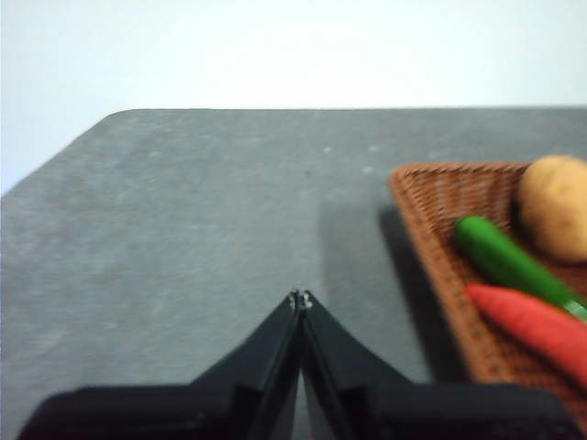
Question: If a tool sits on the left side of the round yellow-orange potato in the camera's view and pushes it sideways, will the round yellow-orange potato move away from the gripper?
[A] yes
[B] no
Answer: A

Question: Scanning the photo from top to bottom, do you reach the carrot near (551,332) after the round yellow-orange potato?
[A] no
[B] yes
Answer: B

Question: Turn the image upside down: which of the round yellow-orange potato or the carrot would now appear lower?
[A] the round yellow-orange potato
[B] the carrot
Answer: A

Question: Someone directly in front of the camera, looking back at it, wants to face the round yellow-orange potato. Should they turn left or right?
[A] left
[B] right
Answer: A

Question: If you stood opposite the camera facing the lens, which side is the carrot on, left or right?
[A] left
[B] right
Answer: A

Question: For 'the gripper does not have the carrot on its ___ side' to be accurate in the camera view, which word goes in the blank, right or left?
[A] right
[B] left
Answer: B

